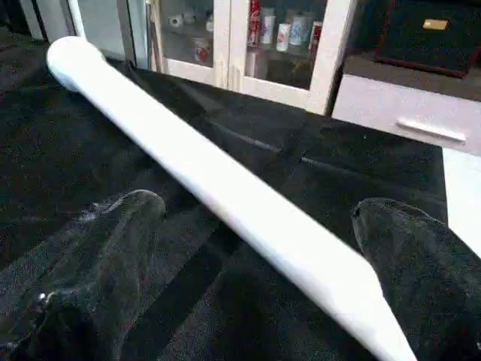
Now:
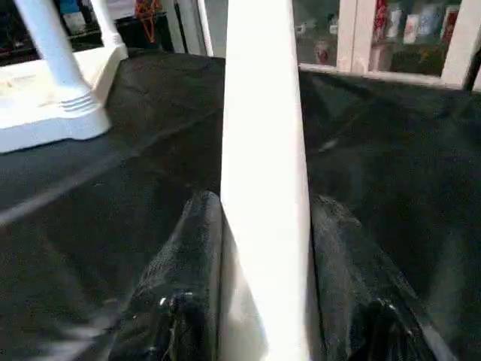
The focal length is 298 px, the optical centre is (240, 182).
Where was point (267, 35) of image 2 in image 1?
out of view
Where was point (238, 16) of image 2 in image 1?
out of view
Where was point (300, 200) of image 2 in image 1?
moved
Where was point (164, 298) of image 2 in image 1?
on the gripper
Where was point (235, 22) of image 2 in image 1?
out of view
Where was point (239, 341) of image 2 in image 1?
out of view
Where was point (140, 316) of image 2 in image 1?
on the gripper
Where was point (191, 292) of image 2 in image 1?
on the gripper
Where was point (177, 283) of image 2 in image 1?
on the gripper
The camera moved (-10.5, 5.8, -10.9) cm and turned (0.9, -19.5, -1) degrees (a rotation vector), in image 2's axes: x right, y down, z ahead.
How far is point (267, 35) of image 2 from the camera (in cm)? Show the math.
Same point in image 1: out of view, so can't triangulate
Estimated depth ~ 13.9 cm
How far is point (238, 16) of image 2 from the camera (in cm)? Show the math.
Same point in image 1: out of view, so can't triangulate
Estimated depth ~ 14.4 cm
